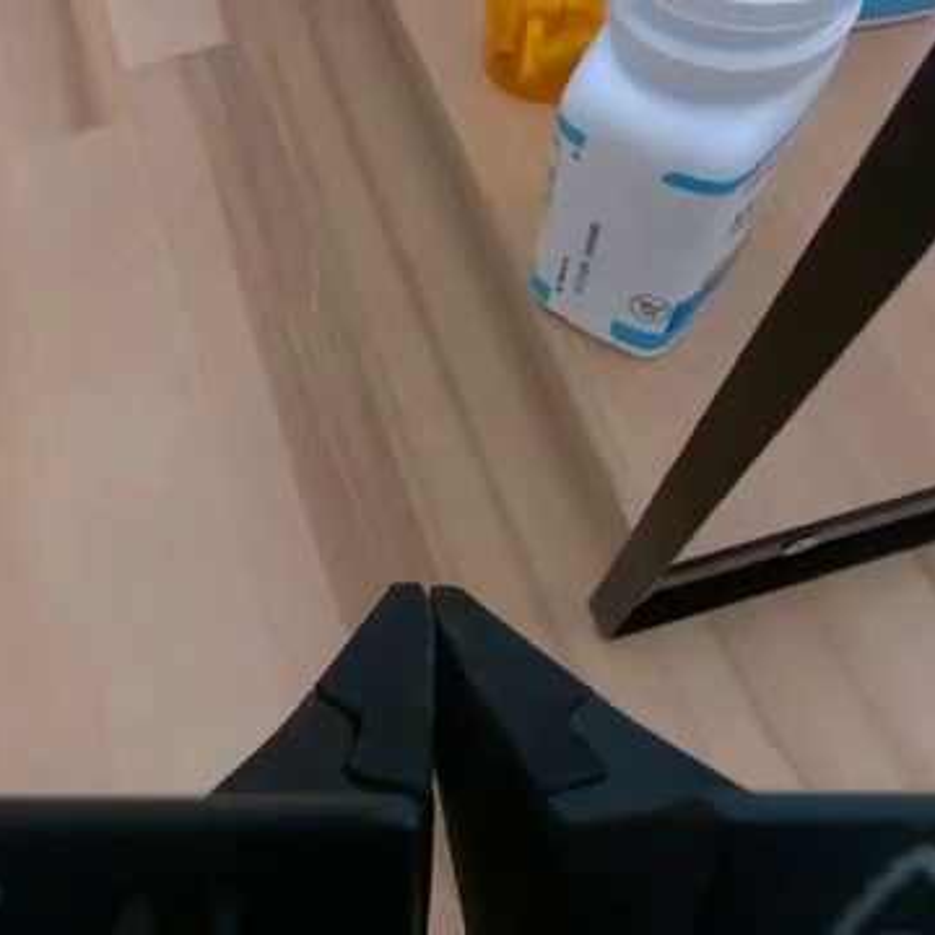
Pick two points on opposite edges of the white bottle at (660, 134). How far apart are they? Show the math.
Real size ~ 4.0 cm
Endpoints: (566, 84), (764, 189)
Size in the image = sqrt((764 - 566)**2 + (189 - 84)**2) = 224 px
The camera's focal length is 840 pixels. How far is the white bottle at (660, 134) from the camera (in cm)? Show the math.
Depth = focal length * real size / size in the image = 840 * 4.0 / 224 = 15.0 cm
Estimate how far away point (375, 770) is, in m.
0.061
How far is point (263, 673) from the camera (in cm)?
21.5
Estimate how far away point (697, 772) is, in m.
0.062
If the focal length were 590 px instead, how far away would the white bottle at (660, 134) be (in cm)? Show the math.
Depth = focal length * real size / size in the image = 590 * 4.0 / 224 = 10.5 cm
